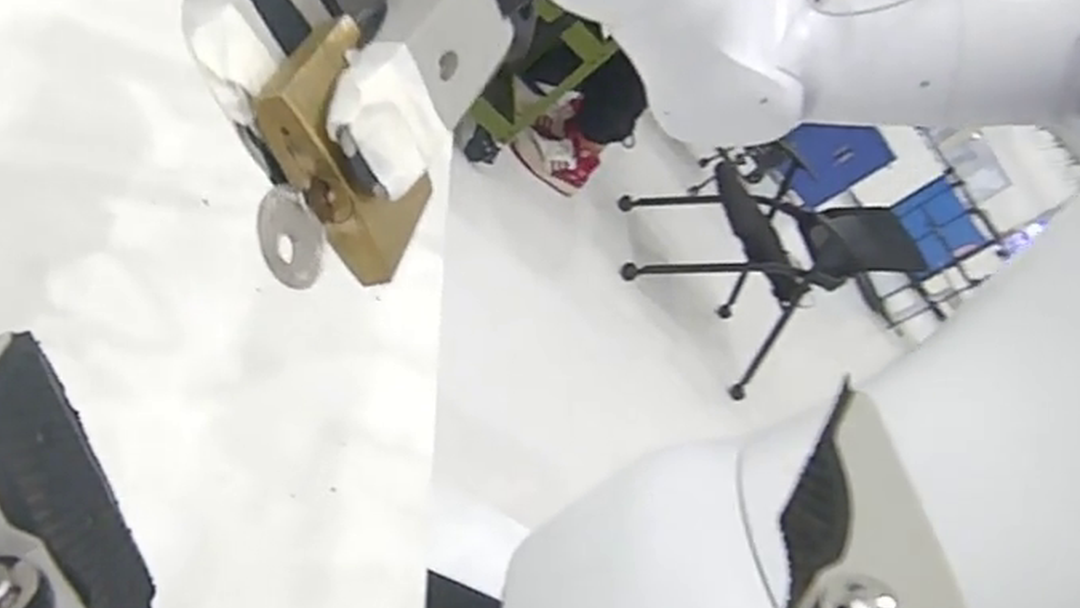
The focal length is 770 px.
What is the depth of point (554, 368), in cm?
200.9
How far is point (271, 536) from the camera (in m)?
0.360
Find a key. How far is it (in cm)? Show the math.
Pixel: (287, 240)
Opposite edges: (279, 190), (304, 288)
Size in the image = sqrt((304 - 279)^2 + (288 - 190)^2) = 101 px
Actual size: about 1.8 cm
Distance = focal length * actual size / size in the image = 770 * 1.8 / 101 = 13.7 cm
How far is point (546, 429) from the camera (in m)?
1.839
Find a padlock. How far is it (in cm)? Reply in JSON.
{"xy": [340, 181], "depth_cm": 14.3}
